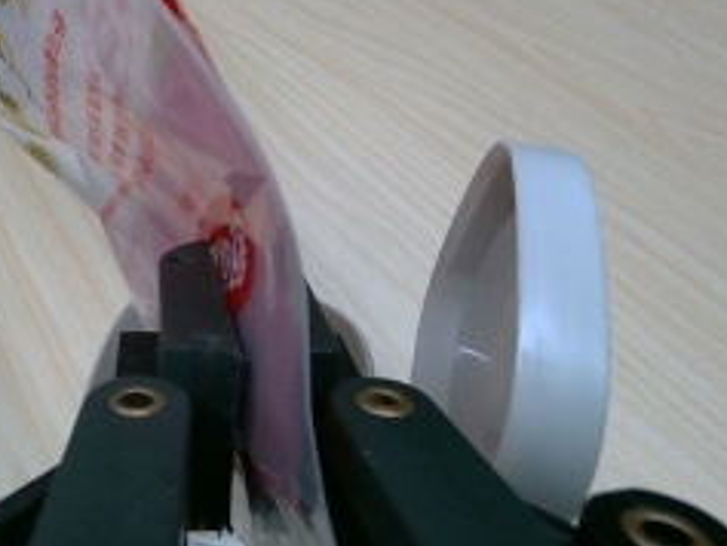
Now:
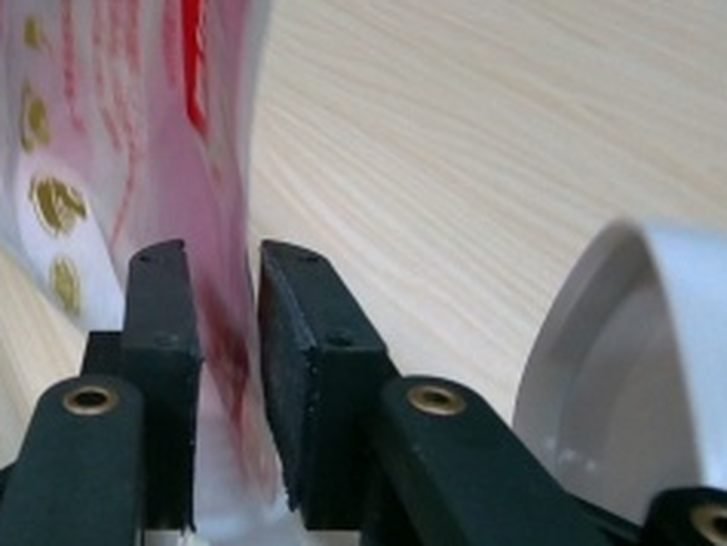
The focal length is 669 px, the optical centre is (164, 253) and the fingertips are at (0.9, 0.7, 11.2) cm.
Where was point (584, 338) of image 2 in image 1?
[477, 253]
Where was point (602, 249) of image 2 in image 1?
[487, 174]
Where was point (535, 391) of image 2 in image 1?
[438, 301]
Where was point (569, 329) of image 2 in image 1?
[465, 246]
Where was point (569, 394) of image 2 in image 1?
[466, 302]
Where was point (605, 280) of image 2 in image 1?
[491, 201]
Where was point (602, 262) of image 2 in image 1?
[488, 185]
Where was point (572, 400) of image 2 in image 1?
[468, 307]
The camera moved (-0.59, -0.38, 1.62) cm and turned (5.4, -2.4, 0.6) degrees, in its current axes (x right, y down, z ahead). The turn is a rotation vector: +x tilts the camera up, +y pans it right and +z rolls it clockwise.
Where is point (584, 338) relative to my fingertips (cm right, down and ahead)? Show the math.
Same point in image 1: (477, 253)
Lens distortion: small
With the camera's turn undone = (477, 253) rotated by (-5.4, 2.4, -0.6) degrees = (514, 313)
Disparity in x = 514 - 584 = -70 px
Pixels from centre = 514 - 164 = 350 px
Depth = (focal length * move right - pixels from centre * move ahead) / disparity = (669 * (-0.59) - 350 * 1.62) / (-70) = (-394.71 - 567) / (-70) = -961.71 / (-70) = 13.7 cm
Right of the camera = (x - centre x) * depth / focal length = (584 - 164) * 13.7 / 669 = 8.6 cm
Down from the camera = (y - centre y) * depth / focal length = (338 - 253) * 13.7 / 669 = 1.7 cm
From the fingertips = (right, down, depth) - fingertips = (8.6, 1.7, 13.7) - (0.9, 0.7, 11.2) = (7.7, 1.0, 2.5) cm
Between the fingers? no
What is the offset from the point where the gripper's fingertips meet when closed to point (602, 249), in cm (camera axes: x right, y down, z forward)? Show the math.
Same point in image 1: (487, 174)
Lens distortion: small
With the camera's turn undone = (487, 174) rotated by (-5.4, 2.4, -0.6) degrees = (519, 233)
Disparity in x = 519 - 602 = -83 px
Pixels from centre = 519 - 164 = 355 px
Depth = (focal length * move right - pixels from centre * move ahead) / disparity = (669 * (-0.59) - 355 * 1.62) / (-83) = (-394.71 - 575.1) / (-83) = -969.81 / (-83) = 11.7 cm
Right of the camera = (x - centre x) * depth / focal length = (602 - 164) * 11.7 / 669 = 7.7 cm
Down from the camera = (y - centre y) * depth / focal length = (249 - 253) * 11.7 / 669 = -0.1 cm
From the fingertips = (right, down, depth) - fingertips = (7.7, -0.1, 11.7) - (0.9, 0.7, 11.2) = (6.8, -0.8, 0.5) cm
Between the fingers? no
